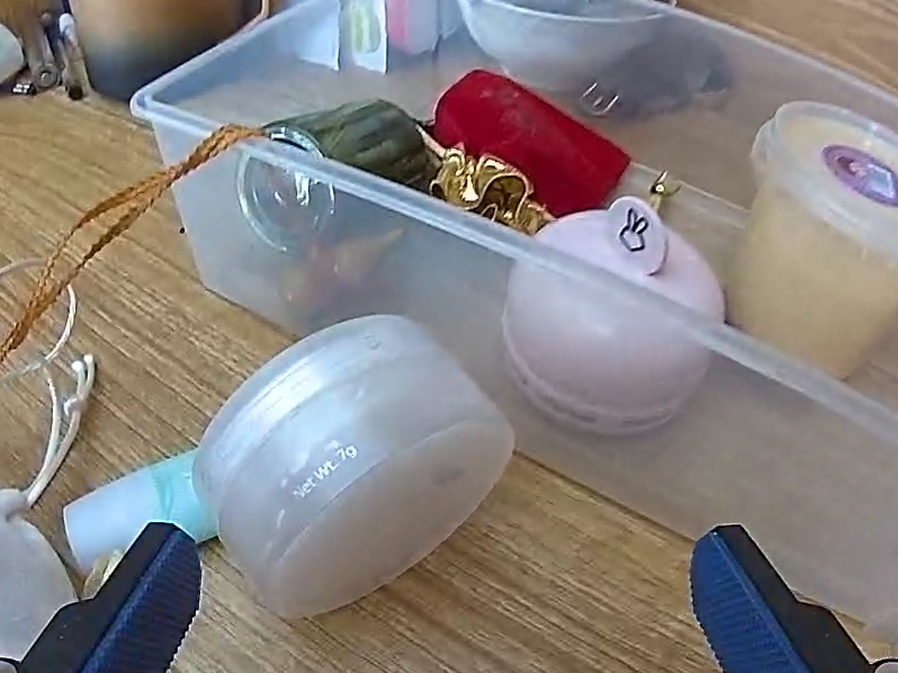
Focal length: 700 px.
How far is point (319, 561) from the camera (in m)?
0.13
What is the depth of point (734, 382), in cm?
12.6
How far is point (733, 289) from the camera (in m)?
0.20
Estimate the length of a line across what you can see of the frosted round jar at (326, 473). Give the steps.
Real size ≈ 5.8 cm
Edge pixels: (225, 547), (465, 374)
Apparent size = √((465 − 225)² + (547 − 374)²) = 296 px
